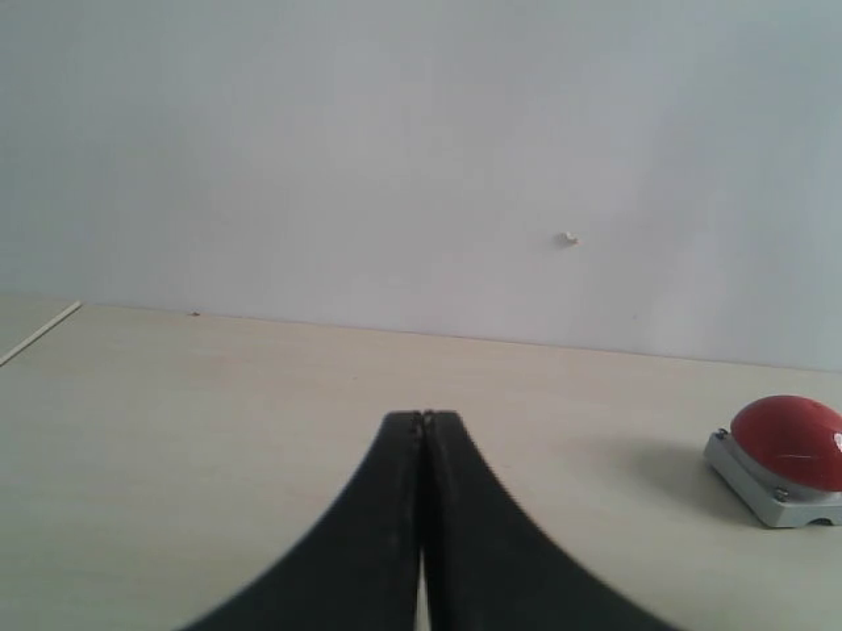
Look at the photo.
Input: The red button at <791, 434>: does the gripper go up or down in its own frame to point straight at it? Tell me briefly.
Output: The gripper should go down.
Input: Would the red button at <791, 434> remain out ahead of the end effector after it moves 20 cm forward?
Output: yes
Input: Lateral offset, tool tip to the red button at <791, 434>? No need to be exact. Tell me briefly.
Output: It's 26 cm right.
